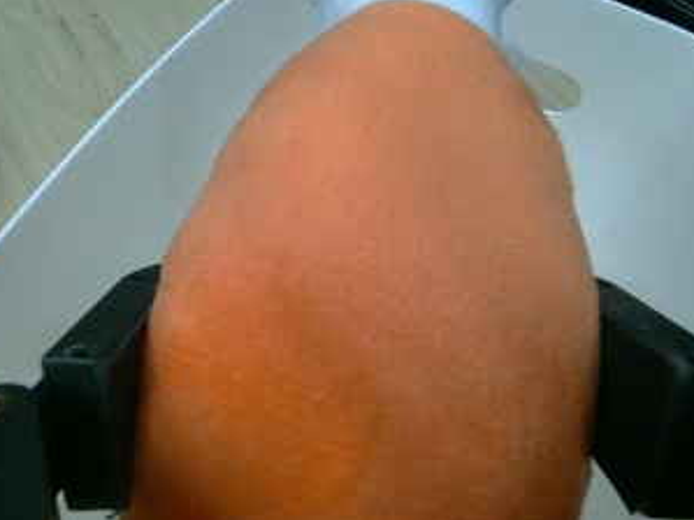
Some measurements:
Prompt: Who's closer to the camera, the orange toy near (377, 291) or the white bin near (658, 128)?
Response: The orange toy, by the look of it.

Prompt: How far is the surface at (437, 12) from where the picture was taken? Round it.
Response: Maybe 8 cm.

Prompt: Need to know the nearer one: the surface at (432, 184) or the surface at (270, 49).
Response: The surface at (432, 184) is the nearer one.

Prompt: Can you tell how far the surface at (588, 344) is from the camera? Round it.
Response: Maybe 7 cm.

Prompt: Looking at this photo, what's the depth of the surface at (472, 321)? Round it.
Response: The surface at (472, 321) sits about 6 cm away.

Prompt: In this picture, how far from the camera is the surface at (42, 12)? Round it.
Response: 38 cm from the camera.

